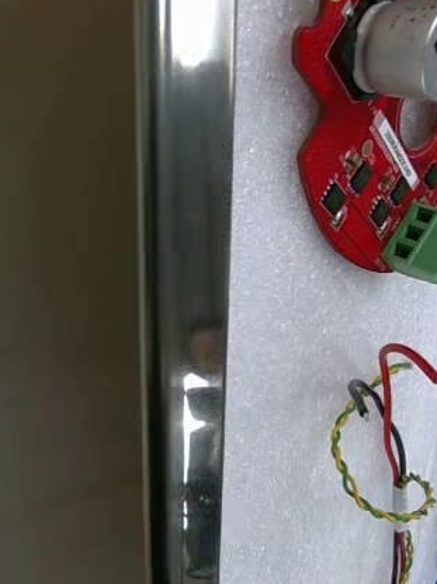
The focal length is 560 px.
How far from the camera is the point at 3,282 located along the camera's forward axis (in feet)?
0.38

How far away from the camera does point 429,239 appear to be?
19.0 centimetres

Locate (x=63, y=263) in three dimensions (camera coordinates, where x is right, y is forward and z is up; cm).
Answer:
(-3.5, 12.4, 0.6)

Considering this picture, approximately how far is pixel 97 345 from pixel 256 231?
2.25 inches

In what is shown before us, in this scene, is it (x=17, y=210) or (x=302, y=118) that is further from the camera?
(x=302, y=118)

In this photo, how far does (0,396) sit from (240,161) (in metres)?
0.09

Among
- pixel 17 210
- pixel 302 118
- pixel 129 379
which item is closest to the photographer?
pixel 17 210

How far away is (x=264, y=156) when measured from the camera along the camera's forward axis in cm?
15.7

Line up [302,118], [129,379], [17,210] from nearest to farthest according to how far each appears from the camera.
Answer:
[17,210] < [129,379] < [302,118]

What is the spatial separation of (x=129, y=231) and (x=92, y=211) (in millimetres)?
11

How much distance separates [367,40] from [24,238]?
109mm

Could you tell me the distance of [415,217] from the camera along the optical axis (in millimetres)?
195

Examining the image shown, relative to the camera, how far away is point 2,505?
0.416 feet

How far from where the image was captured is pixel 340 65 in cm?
16.2

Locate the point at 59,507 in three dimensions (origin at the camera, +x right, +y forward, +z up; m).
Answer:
(-0.041, 0.137, -0.055)

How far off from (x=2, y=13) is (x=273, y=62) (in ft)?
0.24

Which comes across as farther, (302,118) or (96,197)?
(302,118)

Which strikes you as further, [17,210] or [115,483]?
[115,483]

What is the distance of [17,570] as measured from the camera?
0.13 m

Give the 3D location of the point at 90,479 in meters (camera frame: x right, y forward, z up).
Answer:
(-0.034, 0.141, -0.049)

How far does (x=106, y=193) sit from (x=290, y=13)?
0.07 m

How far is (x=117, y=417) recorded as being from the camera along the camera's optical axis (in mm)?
142

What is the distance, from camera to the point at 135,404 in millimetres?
145
